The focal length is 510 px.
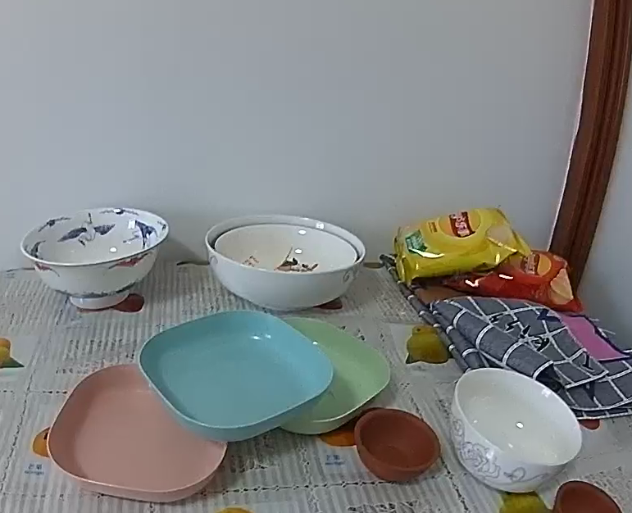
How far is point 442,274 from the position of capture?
0.675 m

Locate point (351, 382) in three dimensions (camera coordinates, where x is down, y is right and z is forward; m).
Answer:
(0.120, 0.035, 0.475)

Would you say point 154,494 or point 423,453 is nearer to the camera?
point 154,494

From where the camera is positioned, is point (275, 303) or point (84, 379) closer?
point (84, 379)

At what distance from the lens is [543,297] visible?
65.0 centimetres

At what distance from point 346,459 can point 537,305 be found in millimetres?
357

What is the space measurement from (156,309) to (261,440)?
244 millimetres

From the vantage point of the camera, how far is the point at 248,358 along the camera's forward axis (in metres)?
0.434

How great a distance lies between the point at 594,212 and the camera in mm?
795

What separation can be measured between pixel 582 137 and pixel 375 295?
48.9cm

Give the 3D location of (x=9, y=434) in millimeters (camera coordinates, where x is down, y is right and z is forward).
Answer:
(139, -261, 352)

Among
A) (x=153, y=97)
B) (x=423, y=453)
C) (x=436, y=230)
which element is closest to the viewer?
(x=423, y=453)

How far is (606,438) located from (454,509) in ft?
0.762

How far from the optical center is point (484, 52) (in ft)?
2.338

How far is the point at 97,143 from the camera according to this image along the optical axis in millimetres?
626

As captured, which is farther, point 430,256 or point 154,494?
point 430,256

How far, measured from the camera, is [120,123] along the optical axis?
2.052 ft

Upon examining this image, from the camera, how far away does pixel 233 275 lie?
1.826 ft

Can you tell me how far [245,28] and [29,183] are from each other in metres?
0.356

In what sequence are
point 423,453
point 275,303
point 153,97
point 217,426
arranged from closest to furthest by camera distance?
point 217,426, point 423,453, point 275,303, point 153,97

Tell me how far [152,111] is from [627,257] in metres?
0.751

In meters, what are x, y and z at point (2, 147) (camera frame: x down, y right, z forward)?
(-0.177, -0.409, 0.586)

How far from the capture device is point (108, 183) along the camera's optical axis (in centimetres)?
64.7
